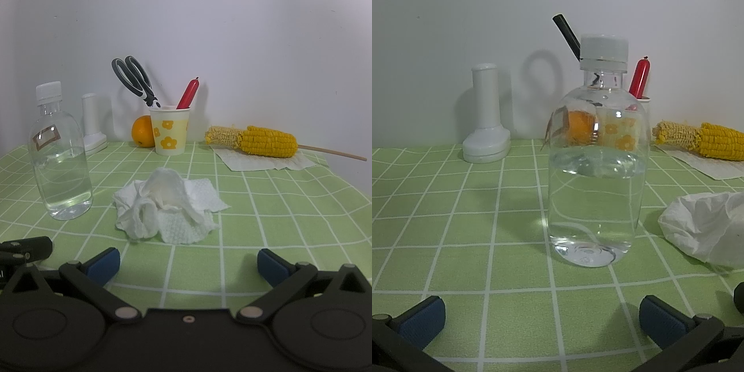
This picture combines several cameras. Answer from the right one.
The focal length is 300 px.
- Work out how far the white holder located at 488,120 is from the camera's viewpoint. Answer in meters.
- Approx. 0.366 meters.
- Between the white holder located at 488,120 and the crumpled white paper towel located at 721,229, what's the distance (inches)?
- Approx. 11.6 inches.
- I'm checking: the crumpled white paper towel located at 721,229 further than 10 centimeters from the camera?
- Yes.
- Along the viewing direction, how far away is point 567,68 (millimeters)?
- Approx. 392 millimeters.
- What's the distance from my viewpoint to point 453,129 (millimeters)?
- Approx. 413 millimeters.
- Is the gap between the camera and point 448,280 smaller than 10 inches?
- Yes.
